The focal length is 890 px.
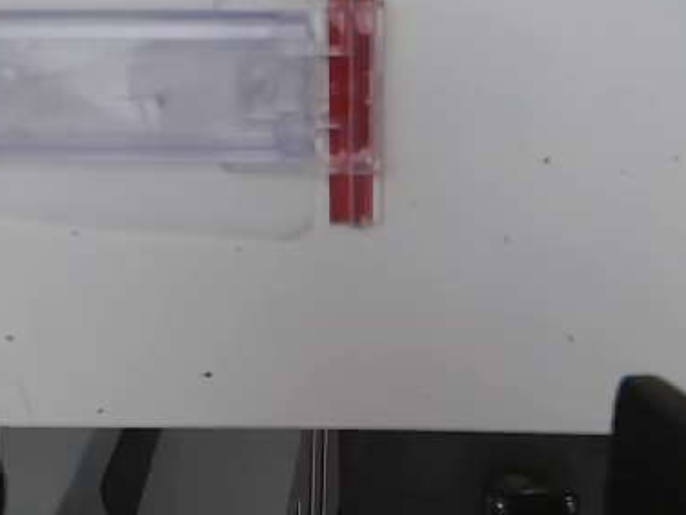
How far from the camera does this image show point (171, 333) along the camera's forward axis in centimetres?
22.0

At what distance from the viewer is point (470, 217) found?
0.686 ft

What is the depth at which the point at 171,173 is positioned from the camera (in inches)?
8.03

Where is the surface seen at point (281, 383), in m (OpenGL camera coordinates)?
(-0.016, -0.031, -0.225)

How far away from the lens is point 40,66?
194 millimetres

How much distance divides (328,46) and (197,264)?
0.201 ft

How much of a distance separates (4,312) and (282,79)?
0.297 ft

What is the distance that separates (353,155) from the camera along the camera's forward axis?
0.664ft

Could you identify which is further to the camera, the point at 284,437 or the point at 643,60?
the point at 284,437

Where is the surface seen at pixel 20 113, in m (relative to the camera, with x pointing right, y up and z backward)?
(-0.073, 0.033, -0.198)

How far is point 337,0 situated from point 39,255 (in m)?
0.093

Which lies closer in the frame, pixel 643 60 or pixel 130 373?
pixel 643 60

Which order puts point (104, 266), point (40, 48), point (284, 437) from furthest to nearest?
point (284, 437) → point (104, 266) → point (40, 48)

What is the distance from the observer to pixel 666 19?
192 millimetres

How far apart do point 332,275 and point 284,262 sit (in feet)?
0.039

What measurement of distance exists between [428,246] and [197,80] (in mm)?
66

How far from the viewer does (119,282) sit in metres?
0.214

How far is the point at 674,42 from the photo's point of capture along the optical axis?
0.194 meters

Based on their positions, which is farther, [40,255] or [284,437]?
[284,437]

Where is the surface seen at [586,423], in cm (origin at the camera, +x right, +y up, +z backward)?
(6.1, -4.1, -23.0)

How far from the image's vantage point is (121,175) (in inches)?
8.04

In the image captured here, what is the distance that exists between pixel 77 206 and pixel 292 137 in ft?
0.176

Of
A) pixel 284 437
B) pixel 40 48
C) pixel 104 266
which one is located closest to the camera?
pixel 40 48
